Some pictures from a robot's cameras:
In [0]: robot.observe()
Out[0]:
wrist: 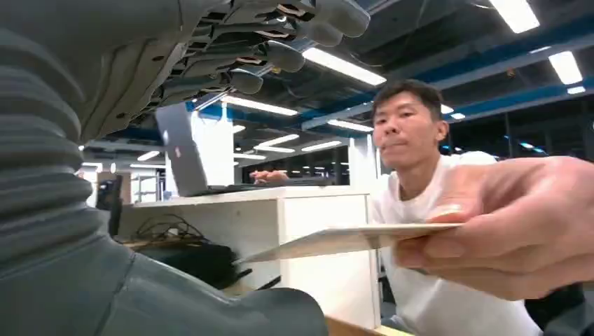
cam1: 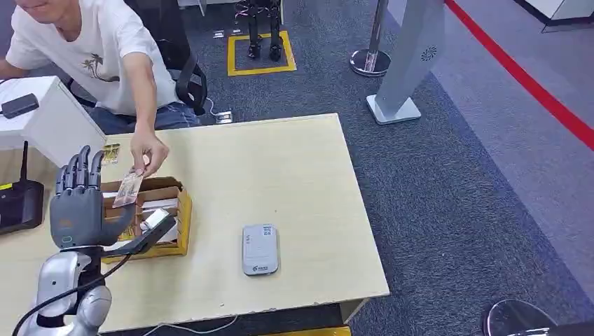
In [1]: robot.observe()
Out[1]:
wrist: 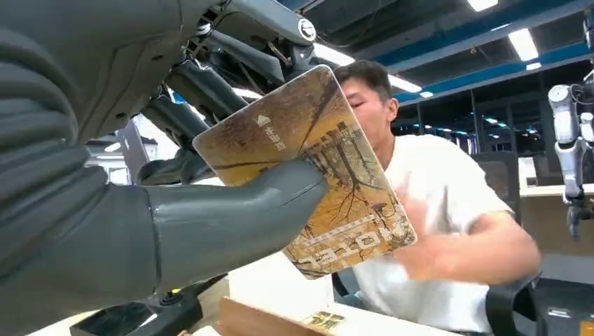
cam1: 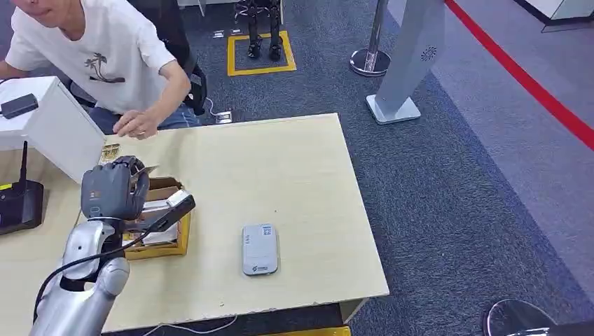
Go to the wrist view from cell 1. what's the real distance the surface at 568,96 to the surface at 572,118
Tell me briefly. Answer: 115 millimetres
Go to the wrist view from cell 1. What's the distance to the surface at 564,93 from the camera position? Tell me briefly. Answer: Close to 1520 millimetres.
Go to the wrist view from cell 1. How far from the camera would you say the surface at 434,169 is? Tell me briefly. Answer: I'd say 685 millimetres.
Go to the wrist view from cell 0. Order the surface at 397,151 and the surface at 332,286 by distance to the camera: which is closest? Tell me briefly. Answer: The surface at 332,286 is closer to the camera.
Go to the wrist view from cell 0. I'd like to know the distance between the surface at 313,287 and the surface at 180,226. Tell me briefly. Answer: 674 millimetres or so.
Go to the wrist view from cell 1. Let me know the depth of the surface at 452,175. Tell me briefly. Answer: That's 667 millimetres.
